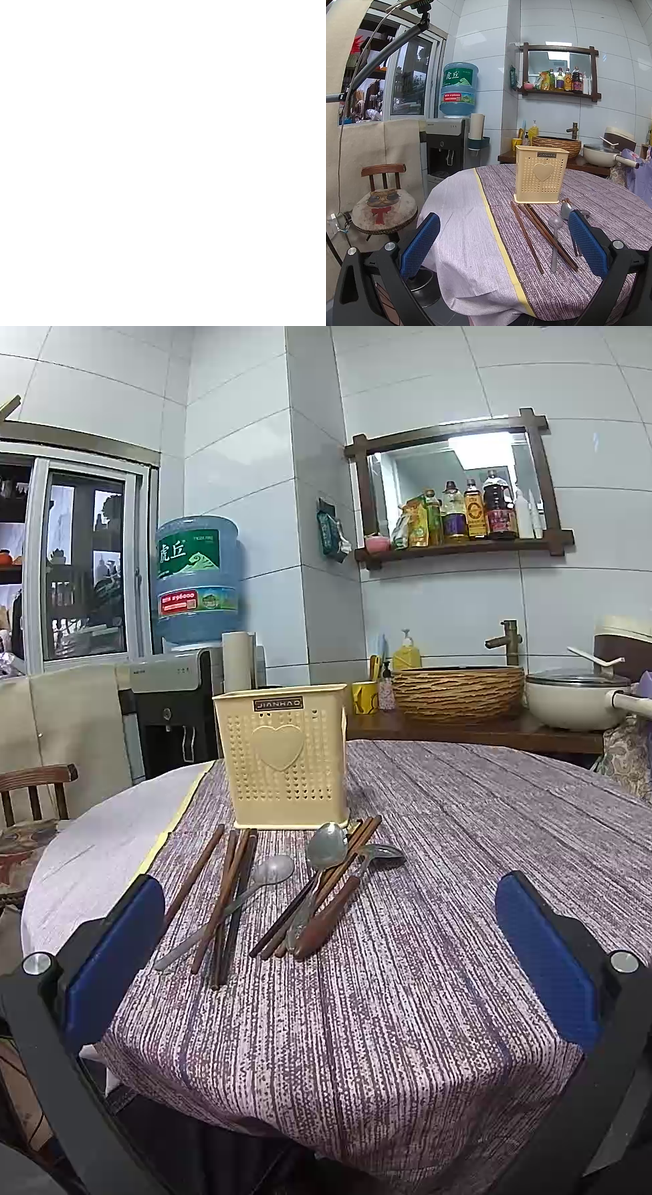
> Tell me the distance from the camera to the chopsticks located at (526, 235).
~0.285 m
> Which lies at the greater depth: the round table located at (461, 226) or the cat cushion located at (384, 208)?
the cat cushion
> how far away is the cream perforated utensil holder located at (541, 173) from the camera in this shot
~0.398 m
